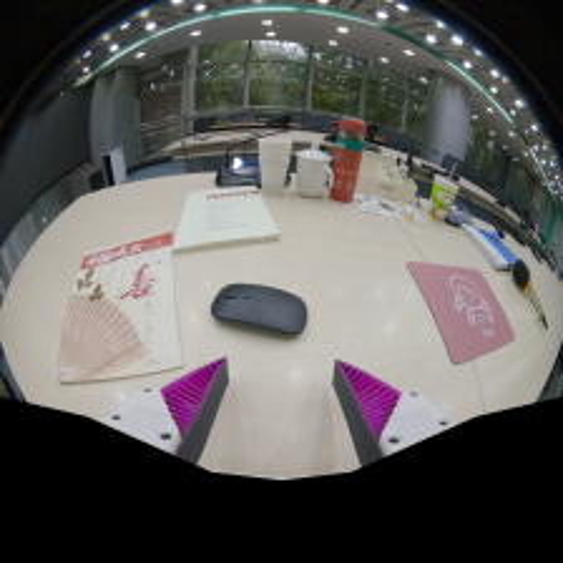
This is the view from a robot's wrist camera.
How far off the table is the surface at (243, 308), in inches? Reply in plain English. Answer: It's 0.7 inches up.
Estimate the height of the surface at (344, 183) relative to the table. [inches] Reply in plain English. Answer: Its height is 2.1 inches.
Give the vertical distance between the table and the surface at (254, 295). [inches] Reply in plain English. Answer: Its height is 0.7 inches.
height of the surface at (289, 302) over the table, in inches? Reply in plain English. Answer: Its height is 0.7 inches.
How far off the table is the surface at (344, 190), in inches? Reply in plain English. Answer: Its height is 1.4 inches.
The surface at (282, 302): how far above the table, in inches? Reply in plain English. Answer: It's 0.7 inches up.
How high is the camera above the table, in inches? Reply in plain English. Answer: The camera is at 8.3 inches.
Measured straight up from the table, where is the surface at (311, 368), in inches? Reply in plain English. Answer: Its height is 0.0 inches.
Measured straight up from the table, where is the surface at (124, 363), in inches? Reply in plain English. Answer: It's 0.0 inches up.
